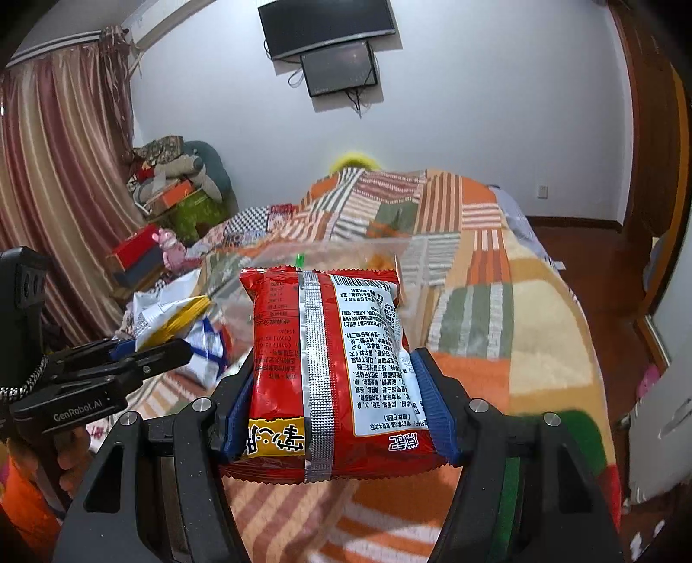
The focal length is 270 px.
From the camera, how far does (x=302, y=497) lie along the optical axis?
0.158 m

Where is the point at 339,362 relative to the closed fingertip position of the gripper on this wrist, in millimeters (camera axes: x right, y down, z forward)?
(-1, -11, -39)

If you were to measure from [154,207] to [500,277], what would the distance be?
1804 mm

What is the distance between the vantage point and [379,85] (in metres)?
1.177

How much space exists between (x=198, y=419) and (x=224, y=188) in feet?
6.082

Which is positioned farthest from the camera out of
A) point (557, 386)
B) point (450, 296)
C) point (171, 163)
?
point (171, 163)

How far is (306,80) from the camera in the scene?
116.7cm

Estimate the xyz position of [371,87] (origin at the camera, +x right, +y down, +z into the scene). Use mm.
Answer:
(192, -1130, 1197)

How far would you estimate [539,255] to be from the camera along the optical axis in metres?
0.499

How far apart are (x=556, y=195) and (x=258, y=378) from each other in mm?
2048

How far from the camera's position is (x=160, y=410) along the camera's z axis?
259 millimetres

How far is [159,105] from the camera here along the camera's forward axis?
137.1cm

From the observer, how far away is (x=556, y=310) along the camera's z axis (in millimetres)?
248

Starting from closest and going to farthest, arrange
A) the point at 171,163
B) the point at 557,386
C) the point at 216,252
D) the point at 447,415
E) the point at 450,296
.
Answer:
the point at 447,415
the point at 557,386
the point at 450,296
the point at 216,252
the point at 171,163

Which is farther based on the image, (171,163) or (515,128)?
(171,163)

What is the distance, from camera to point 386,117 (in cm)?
129.8

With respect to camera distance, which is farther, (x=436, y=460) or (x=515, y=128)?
(x=515, y=128)

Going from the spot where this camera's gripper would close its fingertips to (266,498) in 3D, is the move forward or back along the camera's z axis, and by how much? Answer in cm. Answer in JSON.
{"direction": "forward", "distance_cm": 2.9}

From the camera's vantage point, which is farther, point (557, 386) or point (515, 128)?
point (515, 128)

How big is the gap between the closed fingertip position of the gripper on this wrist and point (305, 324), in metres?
0.040

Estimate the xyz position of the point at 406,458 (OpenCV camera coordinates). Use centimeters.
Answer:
(2.4, 5.9, 7.6)

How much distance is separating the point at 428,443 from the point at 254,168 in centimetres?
188.8

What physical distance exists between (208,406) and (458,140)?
168.8cm

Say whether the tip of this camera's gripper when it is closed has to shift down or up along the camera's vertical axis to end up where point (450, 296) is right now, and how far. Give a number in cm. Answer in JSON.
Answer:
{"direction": "up", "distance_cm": 2.6}

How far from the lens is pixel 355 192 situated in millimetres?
710

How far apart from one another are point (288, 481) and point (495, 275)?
36.6 centimetres

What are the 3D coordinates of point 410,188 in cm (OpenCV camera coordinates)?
(21.8, -29.7, 74.2)
